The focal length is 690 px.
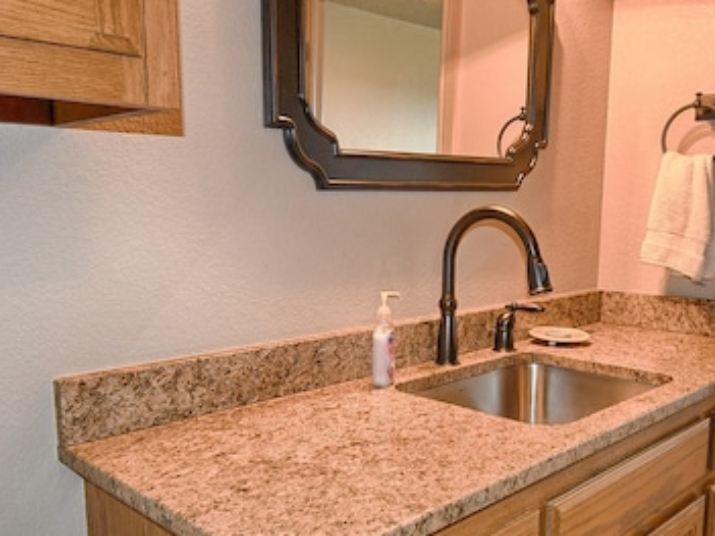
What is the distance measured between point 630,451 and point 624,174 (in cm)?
107

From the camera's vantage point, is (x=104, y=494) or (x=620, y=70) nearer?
(x=104, y=494)

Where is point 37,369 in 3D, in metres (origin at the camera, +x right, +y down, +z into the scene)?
(-0.46, 0.15, 1.04)

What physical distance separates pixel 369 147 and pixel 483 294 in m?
0.52

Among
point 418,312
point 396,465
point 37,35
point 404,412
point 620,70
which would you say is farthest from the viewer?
point 620,70

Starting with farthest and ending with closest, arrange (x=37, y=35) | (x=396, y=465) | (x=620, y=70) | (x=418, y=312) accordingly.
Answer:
(x=620, y=70) > (x=418, y=312) > (x=396, y=465) > (x=37, y=35)

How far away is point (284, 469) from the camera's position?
37.1 inches

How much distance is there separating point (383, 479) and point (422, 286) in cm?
70

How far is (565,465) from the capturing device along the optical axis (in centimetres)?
100

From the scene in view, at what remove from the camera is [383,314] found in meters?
1.33

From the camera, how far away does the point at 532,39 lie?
1749 mm

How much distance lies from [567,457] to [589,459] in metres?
0.12

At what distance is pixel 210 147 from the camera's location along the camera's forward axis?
3.91 feet

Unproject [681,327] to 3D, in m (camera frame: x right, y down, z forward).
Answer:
(0.94, 0.17, 1.89)

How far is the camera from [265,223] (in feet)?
4.18

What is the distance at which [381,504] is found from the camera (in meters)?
0.82

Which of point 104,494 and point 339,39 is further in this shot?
point 339,39

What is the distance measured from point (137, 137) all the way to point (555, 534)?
892mm

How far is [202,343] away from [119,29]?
61 cm

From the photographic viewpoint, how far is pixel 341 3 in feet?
4.43

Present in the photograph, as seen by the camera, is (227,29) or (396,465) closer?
(396,465)

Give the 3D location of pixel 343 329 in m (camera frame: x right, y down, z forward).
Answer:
(-0.03, 0.13, 1.40)

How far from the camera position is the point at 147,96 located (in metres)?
0.76
